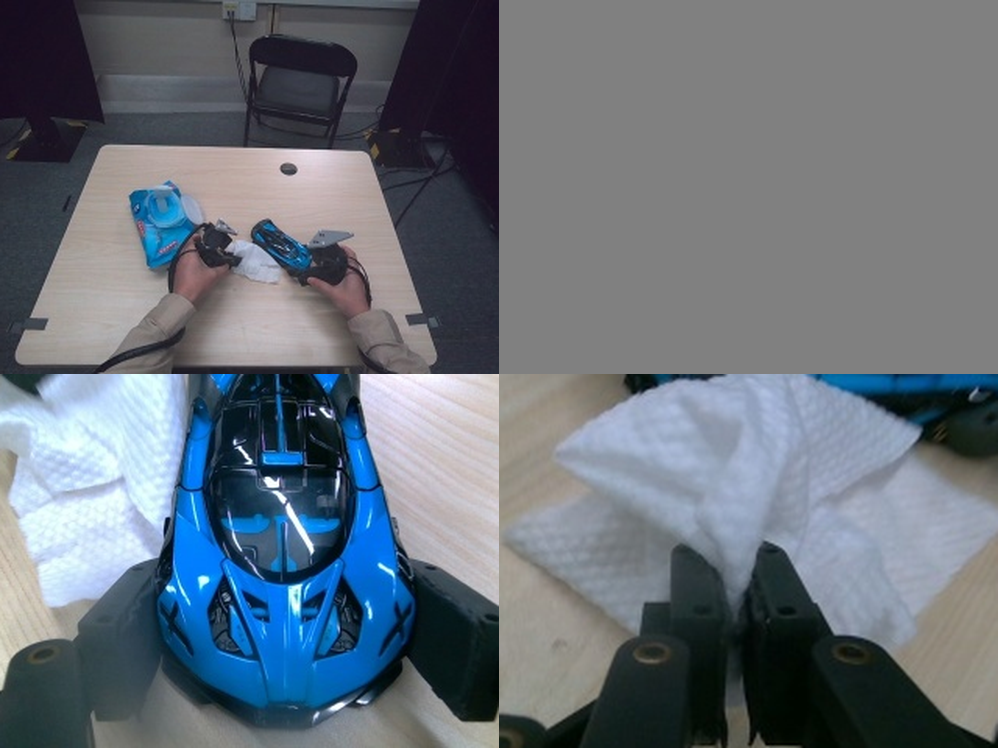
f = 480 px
Need the farther of the point at x=504, y=577 and the point at x=702, y=511 from the camera. Answer: the point at x=504, y=577
Roughly how far is the bunched white wipe located at x=764, y=493 from the point at x=504, y=577 in the actual scene? I need it in cm. Answer: 6.8 cm
Check the photo: how much farther is the point at x=513, y=471 than the point at x=643, y=522? I need it in cm. Answer: 2.3 cm
need distance the point at x=856, y=694 to the point at x=524, y=682
I need it in cm. Answer: 7.8 cm
Need the camera-distance difference: the bunched white wipe located at x=764, y=493 minus the point at x=856, y=694. I need it in cm. Answer: 2.8 cm
depth of the point at x=594, y=439
I need it in cm. Answer: 9.2 cm
